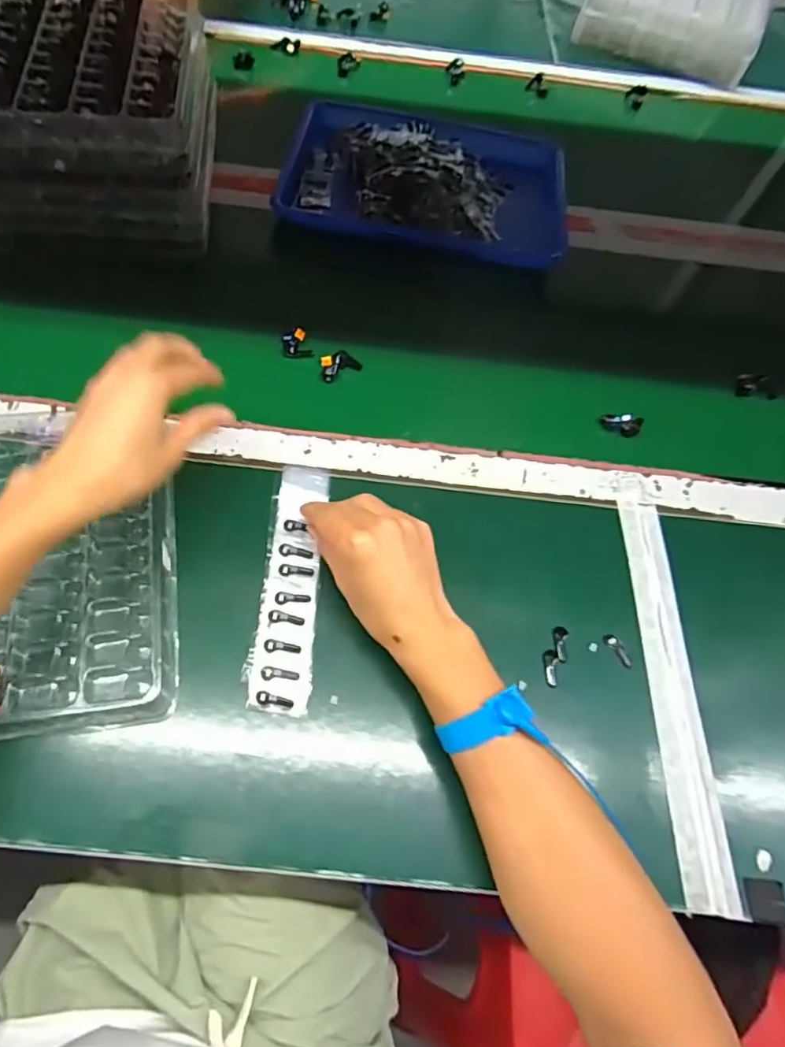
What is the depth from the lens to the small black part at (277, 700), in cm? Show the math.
Edge pixels: (255, 695), (293, 707)
True size across the line of sight: about 2.8 cm
Size in the image = sqrt((293 - 255)^2 + (707 - 695)^2) = 40 px
Focal length: about 600 px
Depth = focal length * true size / size in the image = 600 * 2.8 / 40 = 42.0 cm
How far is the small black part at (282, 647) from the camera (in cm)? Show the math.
Edge pixels: (262, 645), (301, 647)
True size across the line of sight: about 2.9 cm
Size in the image = sqrt((301 - 262)^2 + (647 - 645)^2) = 39 px
Depth = focal length * true size / size in the image = 600 * 2.9 / 39 = 44.6 cm
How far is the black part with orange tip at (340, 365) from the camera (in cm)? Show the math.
Edge pixels: (321, 379), (361, 363)
True size across the line of sight: about 4.3 cm
Size in the image = sqrt((361 - 321)^2 + (379 - 363)^2) = 43 px
Depth = focal length * true size / size in the image = 600 * 4.3 / 43 = 60.0 cm
